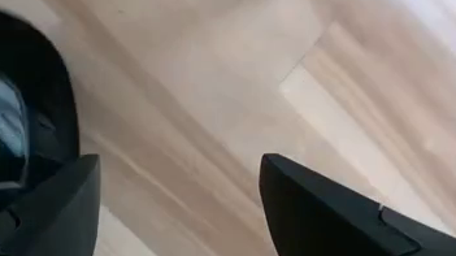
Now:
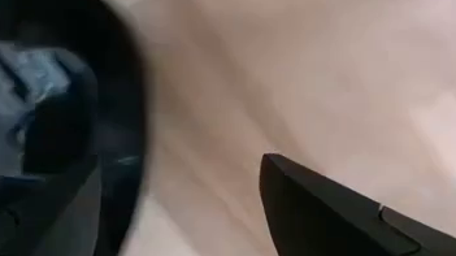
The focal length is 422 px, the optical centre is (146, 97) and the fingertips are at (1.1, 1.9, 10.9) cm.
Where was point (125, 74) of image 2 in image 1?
[57, 88]
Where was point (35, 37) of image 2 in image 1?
out of view
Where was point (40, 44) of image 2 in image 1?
out of view
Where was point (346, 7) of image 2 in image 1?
[213, 14]
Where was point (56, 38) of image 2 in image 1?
out of view
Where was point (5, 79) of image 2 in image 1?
out of view
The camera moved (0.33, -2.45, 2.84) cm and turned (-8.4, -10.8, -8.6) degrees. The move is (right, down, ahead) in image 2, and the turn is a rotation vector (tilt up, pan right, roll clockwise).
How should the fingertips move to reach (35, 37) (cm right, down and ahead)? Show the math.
Same point in image 1: out of view, so can't triangulate
Depth ≈ 13.4 cm
Right of the camera = (x − centre x) × depth / focal length = (35 − 146) × 13.4 / 422 = -3.5 cm
Down from the camera = (y − centre y) × depth / focal length = (37 − 97) × 13.4 / 422 = -1.9 cm
Offset = (right, down, depth) − fingertips = (-3.5, -1.9, 13.4) − (1.1, 1.9, 10.9) = (-4.6, -3.8, 2.5) cm
Between the fingers? no
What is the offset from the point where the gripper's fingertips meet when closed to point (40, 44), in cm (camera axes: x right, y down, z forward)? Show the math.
Same point in image 1: out of view, so can't triangulate
Depth ≈ 13.4 cm
Right of the camera = (x − centre x) × depth / focal length = (40 − 146) × 13.4 / 422 = -3.4 cm
Down from the camera = (y − centre y) × depth / focal length = (44 − 97) × 13.4 / 422 = -1.7 cm
Offset = (right, down, depth) − fingertips = (-3.4, -1.7, 13.4) − (1.1, 1.9, 10.9) = (-4.5, -3.6, 2.5) cm
Between the fingers? no
